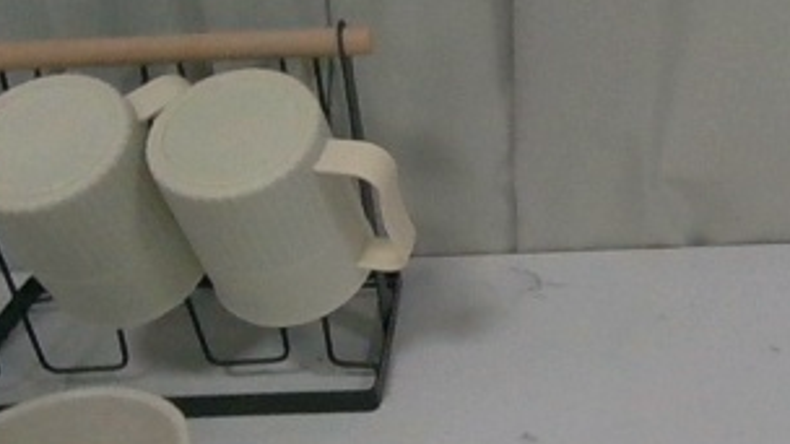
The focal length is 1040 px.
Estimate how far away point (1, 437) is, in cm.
38.3
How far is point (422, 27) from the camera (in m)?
0.55
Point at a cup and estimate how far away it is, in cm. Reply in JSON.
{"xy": [255, 180], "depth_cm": 41.8}
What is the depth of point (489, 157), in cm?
60.0
